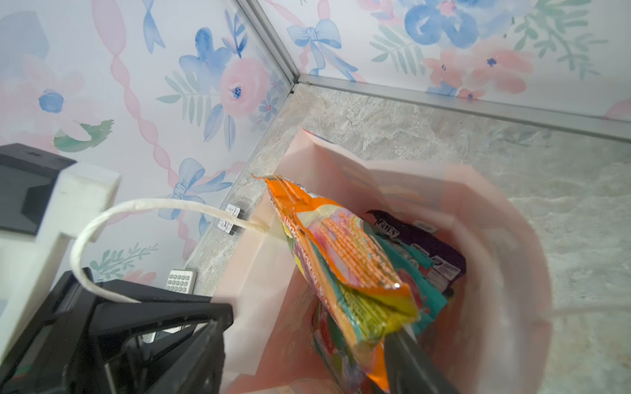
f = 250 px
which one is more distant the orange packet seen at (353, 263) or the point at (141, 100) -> point at (141, 100)
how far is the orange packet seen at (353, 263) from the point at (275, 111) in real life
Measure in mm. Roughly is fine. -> 660
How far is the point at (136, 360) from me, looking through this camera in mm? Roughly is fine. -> 156
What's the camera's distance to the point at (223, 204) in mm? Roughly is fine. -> 628
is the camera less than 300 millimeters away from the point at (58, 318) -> yes
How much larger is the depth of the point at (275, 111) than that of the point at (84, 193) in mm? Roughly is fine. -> 587
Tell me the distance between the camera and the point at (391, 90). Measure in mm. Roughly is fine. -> 510
